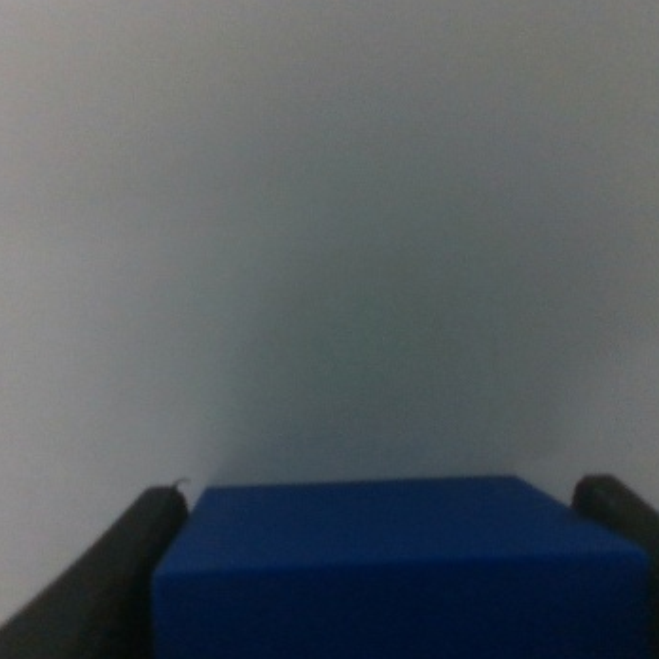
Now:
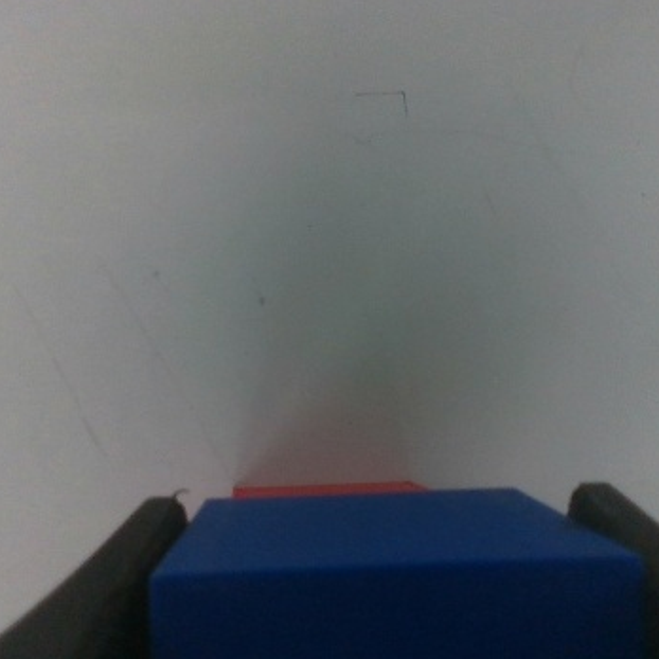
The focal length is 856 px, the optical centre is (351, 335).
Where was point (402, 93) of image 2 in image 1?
out of view
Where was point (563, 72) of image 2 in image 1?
out of view
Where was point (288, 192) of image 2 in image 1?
out of view
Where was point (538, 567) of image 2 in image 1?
on the gripper
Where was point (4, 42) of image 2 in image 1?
out of view
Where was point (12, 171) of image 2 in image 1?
out of view
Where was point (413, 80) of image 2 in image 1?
out of view
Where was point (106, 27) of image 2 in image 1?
out of view
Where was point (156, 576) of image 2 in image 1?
on the gripper
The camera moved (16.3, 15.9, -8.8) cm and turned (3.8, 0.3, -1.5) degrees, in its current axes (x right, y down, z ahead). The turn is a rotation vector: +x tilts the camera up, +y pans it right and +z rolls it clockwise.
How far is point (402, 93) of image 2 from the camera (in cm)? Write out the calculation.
Match in image 1: out of view, so can't triangulate
Depth by eye: about 24.4 cm
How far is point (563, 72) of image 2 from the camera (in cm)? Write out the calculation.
Match in image 1: out of view, so can't triangulate
Depth by eye: about 25.1 cm
